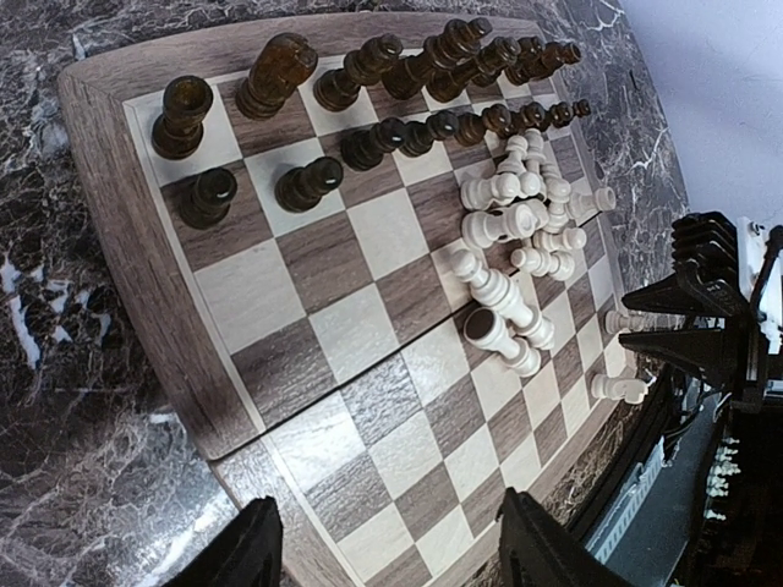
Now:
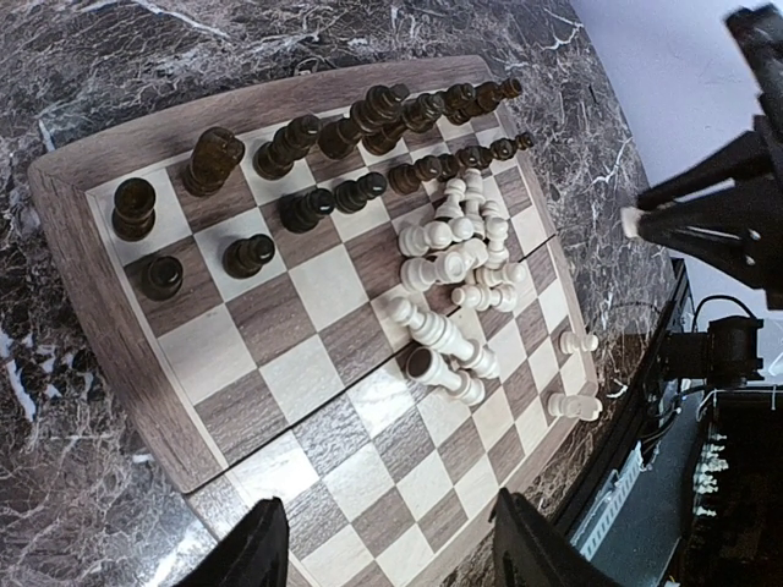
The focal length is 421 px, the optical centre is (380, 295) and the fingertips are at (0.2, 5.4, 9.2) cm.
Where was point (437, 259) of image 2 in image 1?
[503, 213]
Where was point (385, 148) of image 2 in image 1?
[451, 95]
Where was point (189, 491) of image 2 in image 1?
[217, 457]
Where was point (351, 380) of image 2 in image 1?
[407, 339]
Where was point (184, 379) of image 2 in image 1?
[221, 323]
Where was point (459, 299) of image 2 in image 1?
[519, 260]
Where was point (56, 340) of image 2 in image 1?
[71, 275]
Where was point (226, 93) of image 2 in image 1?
[287, 18]
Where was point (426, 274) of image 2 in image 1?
[491, 228]
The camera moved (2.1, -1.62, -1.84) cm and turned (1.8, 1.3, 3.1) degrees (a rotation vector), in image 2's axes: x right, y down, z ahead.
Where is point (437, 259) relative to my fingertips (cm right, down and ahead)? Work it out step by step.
In image 1: (503, 213)
Lens distortion: too large to triangulate
Estimated depth ~ 19.2 cm
Right of the camera = (x - centre x) * depth / focal length = (437 - 380) * 19.2 / 421 = 2.6 cm
Down from the camera = (y - centre y) * depth / focal length = (259 - 295) * 19.2 / 421 = -1.6 cm
From the fingertips = (right, down, depth) - fingertips = (2.6, -1.6, 19.2) - (0.2, 5.4, 9.2) = (2.4, -7.0, 10.0) cm
If I closed now, would that point be between the fingertips? no
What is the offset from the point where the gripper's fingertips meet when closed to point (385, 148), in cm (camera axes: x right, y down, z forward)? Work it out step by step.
In image 1: (451, 95)
Lens distortion: too large to triangulate
Estimated depth ~ 19.9 cm
Right of the camera ~ 0.3 cm
Down from the camera ~ -7.2 cm
From the fingertips = (right, down, depth) - fingertips = (0.3, -7.2, 19.9) - (0.2, 5.4, 9.2) = (0.1, -12.6, 10.7) cm
If I closed now, would that point be between the fingertips? no
